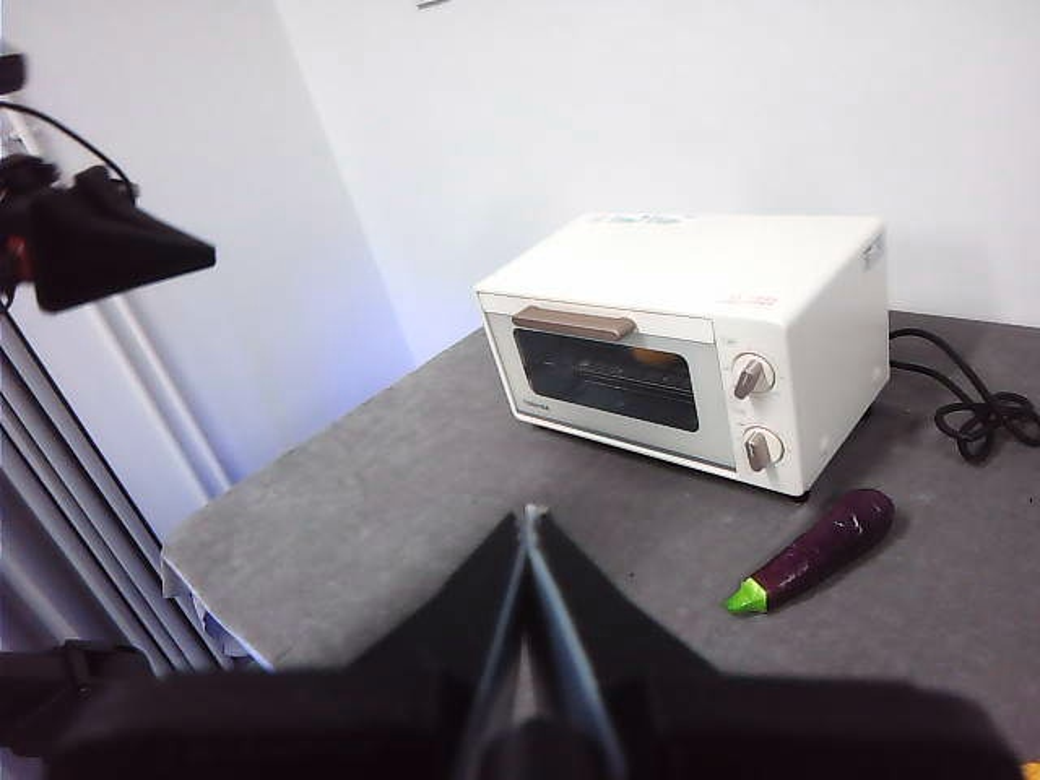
Edge to edge, how wide is the oven? Answer: Approximately 10.8 inches.
How far is the potato from where the picture was taken? Answer: Approximately 26.8 inches.
The oven, length end to end? Answer: Approximately 16.4 inches.
What's the distance from my viewpoint to the oven? Answer: Approximately 27.2 inches.
